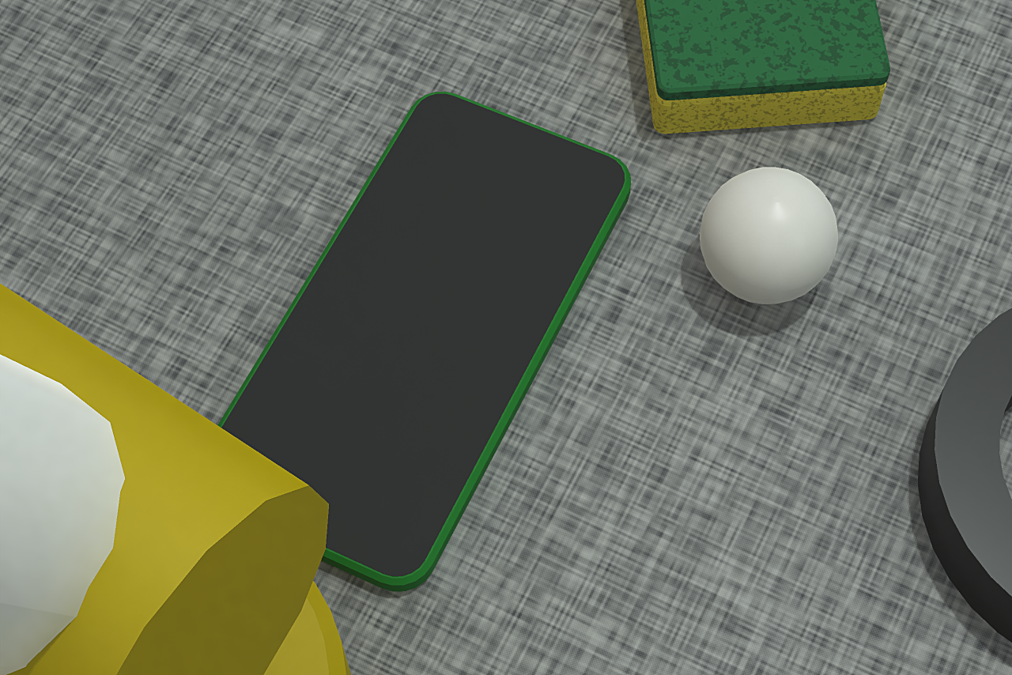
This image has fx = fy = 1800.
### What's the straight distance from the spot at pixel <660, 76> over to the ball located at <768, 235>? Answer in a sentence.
Taking depth into account, the spot at pixel <660, 76> and the ball located at <768, 235> are 7.0 cm apart.

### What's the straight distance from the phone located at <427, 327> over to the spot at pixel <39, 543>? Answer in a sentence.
Taking depth into account, the phone located at <427, 327> and the spot at pixel <39, 543> are 24.2 cm apart.

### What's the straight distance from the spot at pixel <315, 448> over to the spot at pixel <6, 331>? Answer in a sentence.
Taking depth into account, the spot at pixel <315, 448> and the spot at pixel <6, 331> are 16.8 cm apart.

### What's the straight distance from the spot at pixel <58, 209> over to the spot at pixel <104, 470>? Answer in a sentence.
Taking depth into account, the spot at pixel <58, 209> and the spot at pixel <104, 470> are 25.5 cm apart.

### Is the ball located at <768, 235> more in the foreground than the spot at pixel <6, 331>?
nope

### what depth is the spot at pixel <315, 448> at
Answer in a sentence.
The spot at pixel <315, 448> has a depth from the camera of 50.6 cm.

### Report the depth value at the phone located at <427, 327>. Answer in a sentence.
From the viewpoint of this photo, the phone located at <427, 327> is 52.3 cm away.

